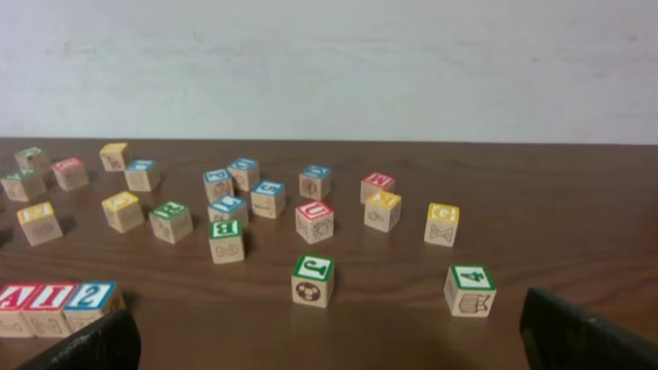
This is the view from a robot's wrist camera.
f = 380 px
### Question for the scene: gripper goes 0.1 m ahead in its facing direction — is the cube seen at 170,218 still beyond it? (yes/no)
yes

### Along the direction of approach, how far does the block seen at 469,290 lie ahead of the tips (m)? No need to be exact.
The block seen at 469,290 is 0.17 m ahead.

### How far must the arm move sideways so the gripper is aligned with the cube seen at 170,218 (m)? No need to be exact.
Just about 0.15 m to the left.

### Relative to the hand, does the block seen at 469,290 fall on the left or right?
Right, as far as I can tell.

